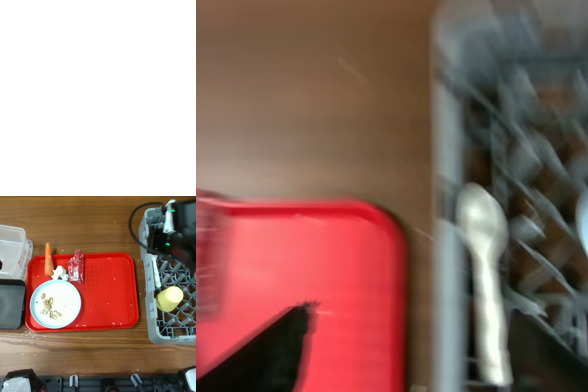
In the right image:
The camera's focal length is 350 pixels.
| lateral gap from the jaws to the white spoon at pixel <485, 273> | right 0.067 m |
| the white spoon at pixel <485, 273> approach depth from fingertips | 0.174 m |
